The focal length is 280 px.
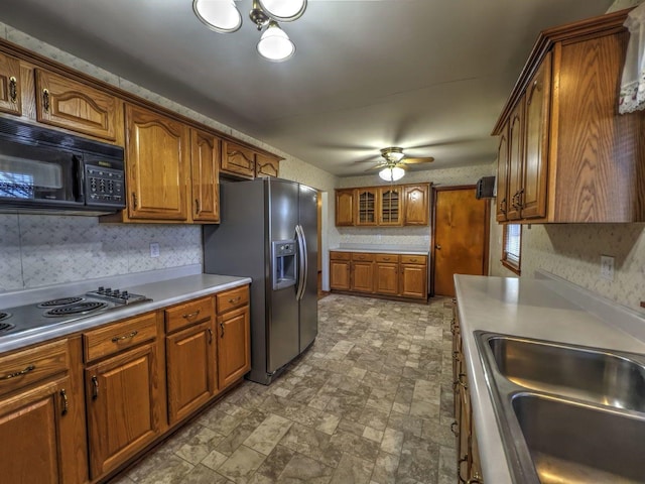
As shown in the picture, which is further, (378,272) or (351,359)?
(378,272)

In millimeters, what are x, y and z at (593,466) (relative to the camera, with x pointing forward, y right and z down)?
(730, 715, 592)

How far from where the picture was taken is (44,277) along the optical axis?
5.31 ft

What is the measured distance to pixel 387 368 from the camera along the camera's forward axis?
2.59 meters

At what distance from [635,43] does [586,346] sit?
109 centimetres

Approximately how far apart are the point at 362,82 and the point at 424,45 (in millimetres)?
507

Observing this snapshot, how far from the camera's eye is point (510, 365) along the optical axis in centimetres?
112

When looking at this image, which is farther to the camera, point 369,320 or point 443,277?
point 443,277

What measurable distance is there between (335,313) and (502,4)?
3.70 metres

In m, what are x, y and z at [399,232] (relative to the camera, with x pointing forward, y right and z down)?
(5.33, 1.49, -0.18)

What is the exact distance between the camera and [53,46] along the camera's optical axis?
1670 mm

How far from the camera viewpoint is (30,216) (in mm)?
1560

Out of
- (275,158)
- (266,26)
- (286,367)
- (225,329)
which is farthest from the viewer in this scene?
(275,158)

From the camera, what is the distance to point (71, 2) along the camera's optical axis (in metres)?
1.33

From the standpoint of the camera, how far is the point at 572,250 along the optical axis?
175 cm

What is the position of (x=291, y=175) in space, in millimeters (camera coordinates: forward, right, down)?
(4105, -457, -980)

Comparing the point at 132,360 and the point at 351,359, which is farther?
the point at 351,359

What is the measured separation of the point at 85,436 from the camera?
4.25ft

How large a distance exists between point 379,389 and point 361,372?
0.28 meters

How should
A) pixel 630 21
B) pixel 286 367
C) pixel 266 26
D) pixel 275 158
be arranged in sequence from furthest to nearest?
pixel 275 158
pixel 286 367
pixel 266 26
pixel 630 21

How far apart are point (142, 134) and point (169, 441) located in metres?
1.96

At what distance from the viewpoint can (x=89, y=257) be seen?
1.82 m

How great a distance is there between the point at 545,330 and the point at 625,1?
4.91 feet
